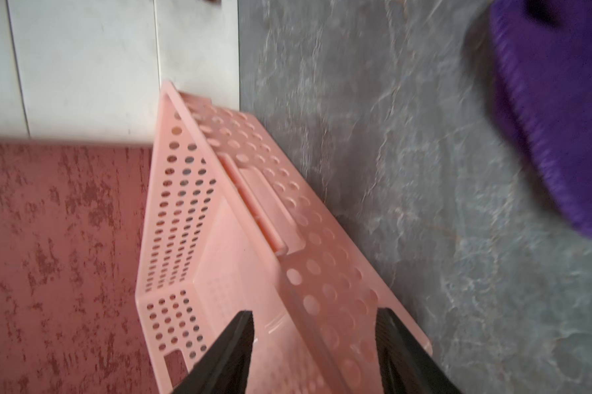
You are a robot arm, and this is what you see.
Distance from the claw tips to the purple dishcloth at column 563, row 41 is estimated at 144 mm.
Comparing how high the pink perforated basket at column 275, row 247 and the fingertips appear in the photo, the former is higher.
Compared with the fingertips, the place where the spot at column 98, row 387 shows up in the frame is lower.
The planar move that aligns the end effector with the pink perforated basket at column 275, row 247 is 21 mm left and 12 mm up.
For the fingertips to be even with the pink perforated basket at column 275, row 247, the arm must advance 30 mm.
